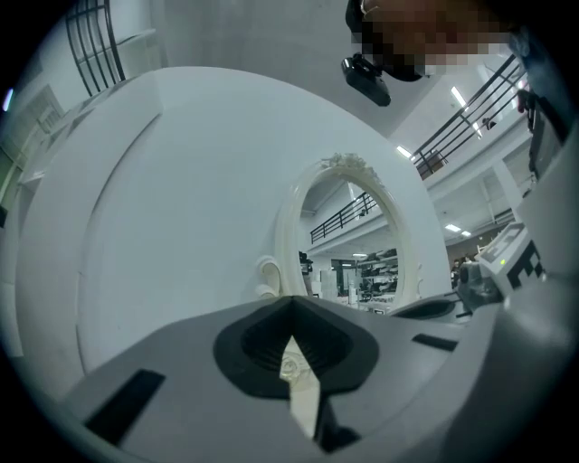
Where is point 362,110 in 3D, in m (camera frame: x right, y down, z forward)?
(1.993, -3.300, 2.789)

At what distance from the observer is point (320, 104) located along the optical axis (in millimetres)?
750

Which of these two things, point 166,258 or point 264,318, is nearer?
point 264,318

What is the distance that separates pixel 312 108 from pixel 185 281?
3.477ft

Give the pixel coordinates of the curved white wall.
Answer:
[163,199]

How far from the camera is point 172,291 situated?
9.78 inches

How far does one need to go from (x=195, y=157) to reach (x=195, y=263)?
1.153 feet

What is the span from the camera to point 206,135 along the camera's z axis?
0.418 metres

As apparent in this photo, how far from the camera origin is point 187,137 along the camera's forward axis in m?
0.398

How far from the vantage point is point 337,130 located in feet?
2.086

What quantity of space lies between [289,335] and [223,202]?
359 mm

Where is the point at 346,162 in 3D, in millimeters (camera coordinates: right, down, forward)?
(201, -244, 443)

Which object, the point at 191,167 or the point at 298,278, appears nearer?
the point at 298,278

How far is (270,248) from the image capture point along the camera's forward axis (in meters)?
0.348

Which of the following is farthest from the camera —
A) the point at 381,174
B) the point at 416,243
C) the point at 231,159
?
the point at 381,174

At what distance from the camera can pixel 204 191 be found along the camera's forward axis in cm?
35.1

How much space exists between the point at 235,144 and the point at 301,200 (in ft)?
1.104

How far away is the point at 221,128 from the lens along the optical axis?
1.451ft
